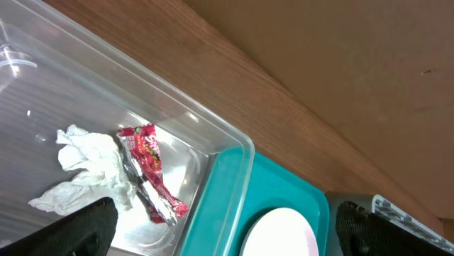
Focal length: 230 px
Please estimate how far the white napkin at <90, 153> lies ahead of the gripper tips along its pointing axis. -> 15.7 centimetres
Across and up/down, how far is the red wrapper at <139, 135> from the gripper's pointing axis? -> left 11.3 centimetres and down 6.5 centimetres
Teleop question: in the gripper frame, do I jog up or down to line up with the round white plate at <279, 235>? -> down
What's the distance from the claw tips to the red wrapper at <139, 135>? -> 23.0 centimetres
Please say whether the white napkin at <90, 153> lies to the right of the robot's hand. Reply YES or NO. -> NO
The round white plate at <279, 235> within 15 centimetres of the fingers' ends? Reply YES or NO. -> NO
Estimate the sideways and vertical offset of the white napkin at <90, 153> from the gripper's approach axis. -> left 16.1 centimetres and down 7.3 centimetres
